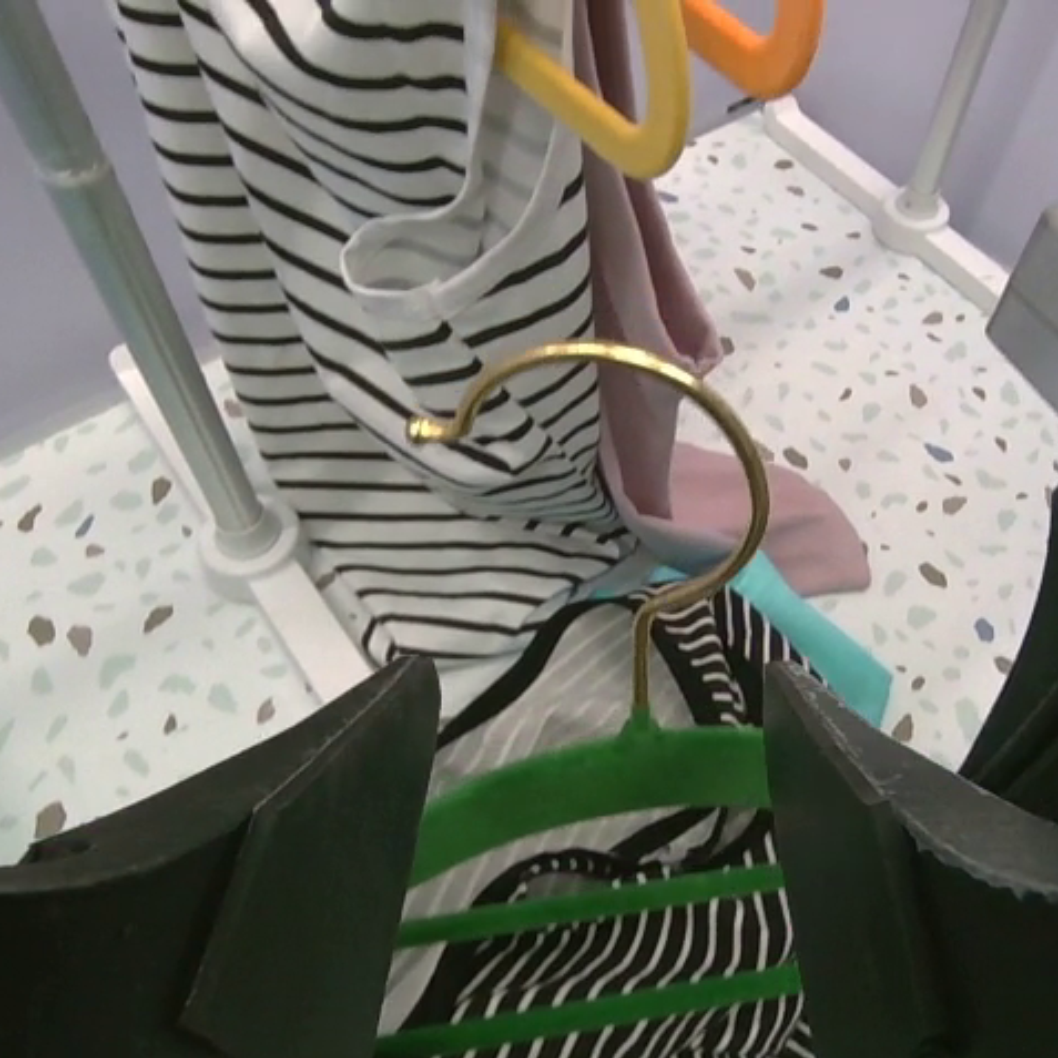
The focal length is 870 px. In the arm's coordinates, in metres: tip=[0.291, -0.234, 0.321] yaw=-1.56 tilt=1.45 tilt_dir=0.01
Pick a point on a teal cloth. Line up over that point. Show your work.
Teal cloth: at (850, 670)
Going straight down, the gripper lands at: (596, 730)
Error right in the picture ≈ 0.140 m
Error up in the picture ≈ 0.147 m
Picture right, in the arm's axes = (cos(yaw), sin(yaw)) = (cos(-1.56), sin(-1.56)) = (0.011, -1.000)
Picture up, in the arm's axes = (-sin(yaw), cos(yaw)) = (1.000, 0.011)
Move = error right × picture right + error up × picture up = 0.140 × (0.011, -1.000) + 0.147 × (1.000, 0.011) = (0.149, -0.138) m
New position = tip + move = (0.291, -0.234) + (0.149, -0.138) = (0.440, -0.372) m
Length of the move = √(0.149² + (-0.138)²) = 0.203 m
Lined up before moving (within 0.02 m)? 0.203 ≥ 0.02, so no
